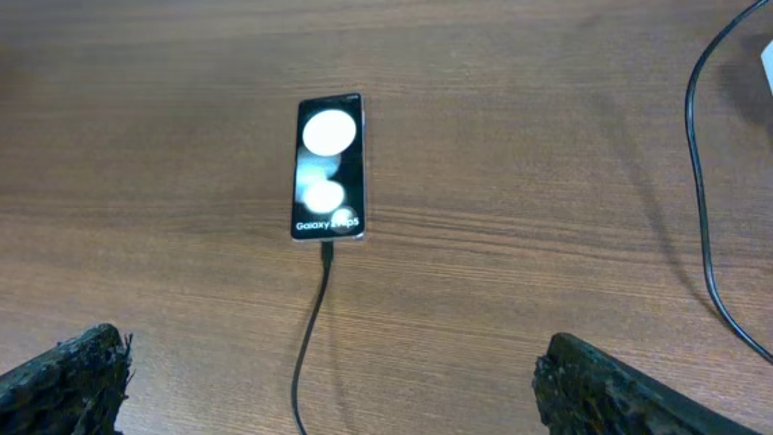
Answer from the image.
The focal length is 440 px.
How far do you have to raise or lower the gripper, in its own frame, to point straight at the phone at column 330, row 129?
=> down by 6.2 cm
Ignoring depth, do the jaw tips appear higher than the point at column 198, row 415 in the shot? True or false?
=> true
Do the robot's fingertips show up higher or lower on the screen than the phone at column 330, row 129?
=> lower
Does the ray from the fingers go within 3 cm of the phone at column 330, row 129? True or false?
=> false
